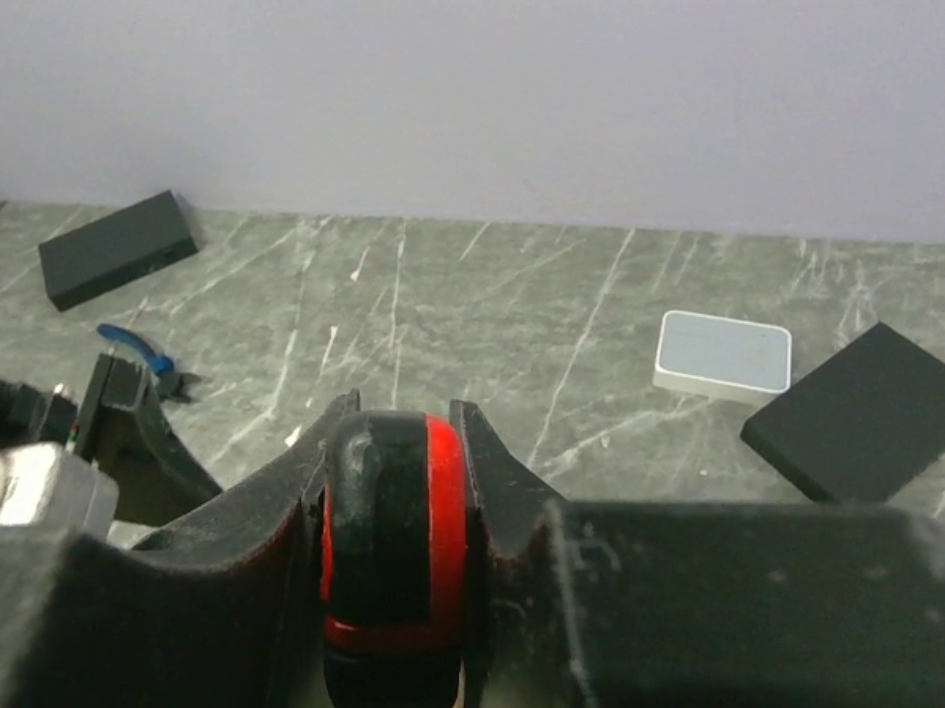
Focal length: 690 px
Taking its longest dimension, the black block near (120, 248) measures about 16.0 cm.
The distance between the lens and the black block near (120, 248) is 74.6 cm.
